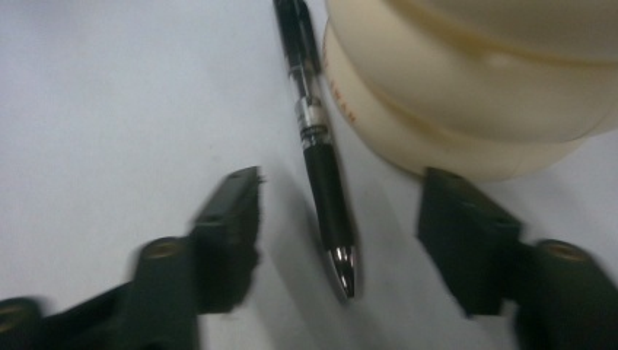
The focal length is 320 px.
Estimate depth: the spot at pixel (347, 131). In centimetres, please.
13
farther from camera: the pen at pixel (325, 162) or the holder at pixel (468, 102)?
pen
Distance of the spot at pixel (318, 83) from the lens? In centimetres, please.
14
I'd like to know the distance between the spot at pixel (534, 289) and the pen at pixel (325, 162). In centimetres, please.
7
